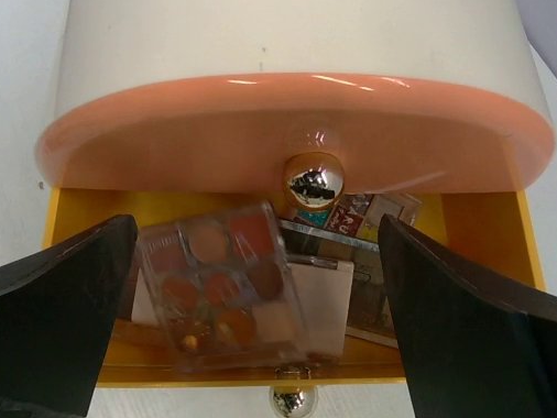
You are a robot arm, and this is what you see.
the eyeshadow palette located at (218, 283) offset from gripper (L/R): left 2.0cm
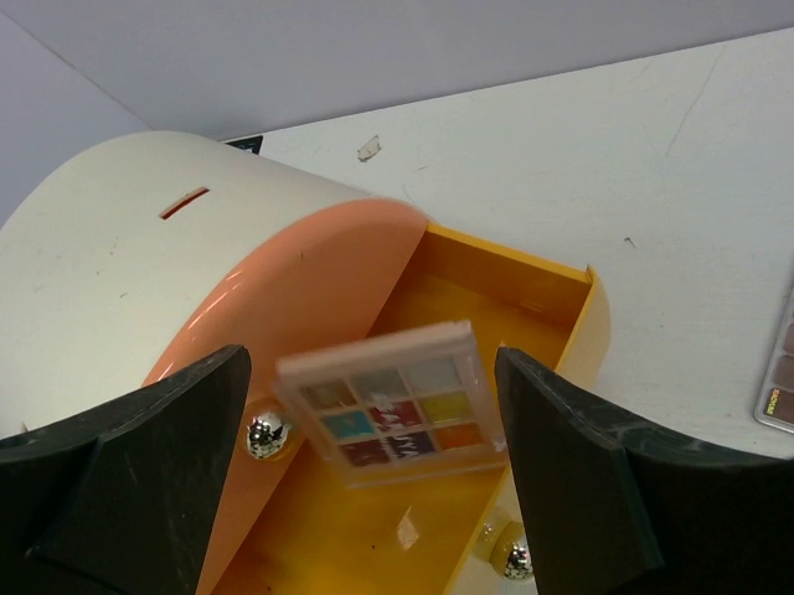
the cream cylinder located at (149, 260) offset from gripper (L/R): left 8.2cm
